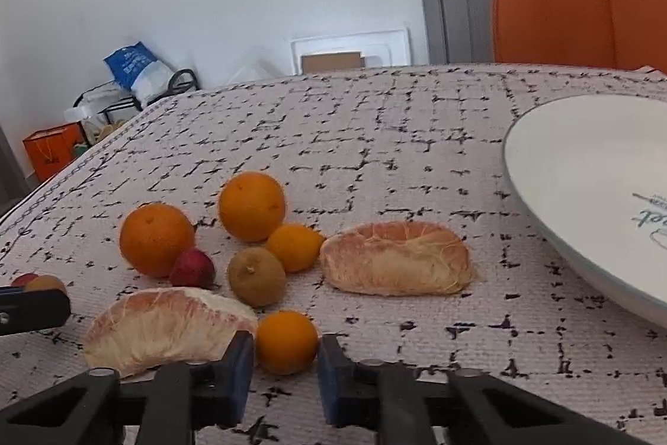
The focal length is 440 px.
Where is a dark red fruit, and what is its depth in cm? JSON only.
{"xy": [192, 268], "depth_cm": 20.8}
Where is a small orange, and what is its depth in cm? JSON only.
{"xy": [285, 341], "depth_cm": 15.8}
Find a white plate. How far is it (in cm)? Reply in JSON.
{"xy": [589, 201], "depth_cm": 19.7}
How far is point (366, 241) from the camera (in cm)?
19.9
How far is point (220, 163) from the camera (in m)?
0.335
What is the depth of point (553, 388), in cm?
13.2
